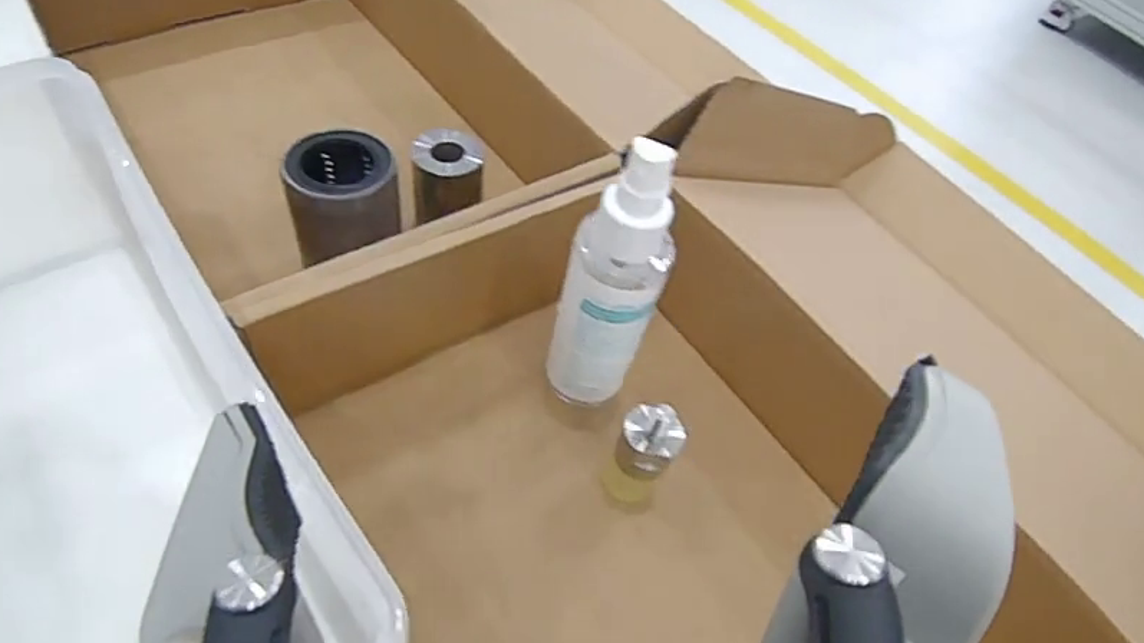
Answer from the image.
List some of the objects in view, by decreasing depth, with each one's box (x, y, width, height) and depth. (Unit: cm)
dark metal cylinder: [411, 129, 74, 95], 35.1 cm
dark metal cylinder: [281, 131, 119, 135], 29.9 cm
small glass vial: [601, 403, 87, 105], 27.9 cm
clear spray bottle: [547, 138, 129, 267], 26.0 cm

